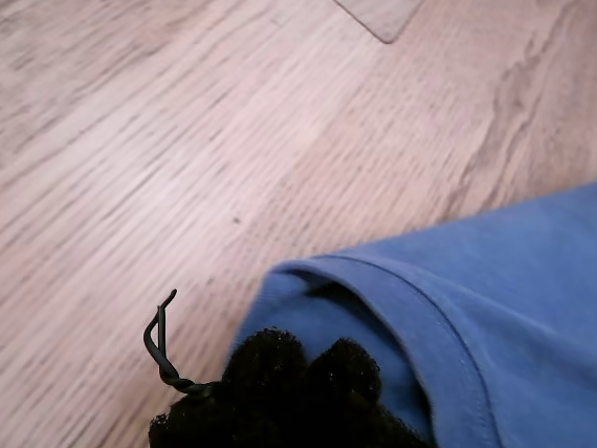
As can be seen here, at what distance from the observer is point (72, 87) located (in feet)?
0.38

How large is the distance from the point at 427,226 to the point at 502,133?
0.07 metres

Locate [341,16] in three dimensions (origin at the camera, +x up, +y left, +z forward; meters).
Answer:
(0.095, -0.020, 0.168)

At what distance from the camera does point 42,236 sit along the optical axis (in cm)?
10.0

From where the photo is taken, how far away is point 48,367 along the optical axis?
3.61 inches

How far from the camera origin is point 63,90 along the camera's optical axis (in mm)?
113

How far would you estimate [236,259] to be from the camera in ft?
0.38

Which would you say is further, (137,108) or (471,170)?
(471,170)

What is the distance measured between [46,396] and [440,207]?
0.15m

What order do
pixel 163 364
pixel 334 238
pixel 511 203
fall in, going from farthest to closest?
pixel 511 203 → pixel 334 238 → pixel 163 364

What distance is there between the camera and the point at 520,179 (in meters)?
0.18

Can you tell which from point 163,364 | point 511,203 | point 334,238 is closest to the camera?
point 163,364

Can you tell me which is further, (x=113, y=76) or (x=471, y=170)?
(x=471, y=170)

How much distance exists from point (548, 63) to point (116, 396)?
27.0 cm

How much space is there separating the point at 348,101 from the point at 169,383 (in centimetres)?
12.3

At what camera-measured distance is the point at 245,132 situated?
0.13 m

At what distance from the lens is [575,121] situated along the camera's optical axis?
0.689 feet

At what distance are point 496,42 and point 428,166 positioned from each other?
10.4 centimetres

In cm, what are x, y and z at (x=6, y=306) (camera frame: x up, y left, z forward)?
(-2.1, 7.5, 9.2)

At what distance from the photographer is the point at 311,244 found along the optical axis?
12.8 cm

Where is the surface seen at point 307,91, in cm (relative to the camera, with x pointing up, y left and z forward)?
(5.3, -0.3, 14.8)

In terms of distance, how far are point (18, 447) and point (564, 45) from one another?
322 millimetres
